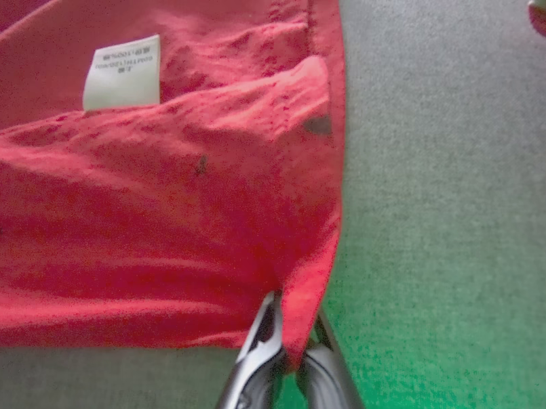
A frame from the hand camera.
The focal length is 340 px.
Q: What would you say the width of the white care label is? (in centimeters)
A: 2.8 cm.
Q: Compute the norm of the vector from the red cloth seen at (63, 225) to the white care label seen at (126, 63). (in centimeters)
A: 6.6 cm.
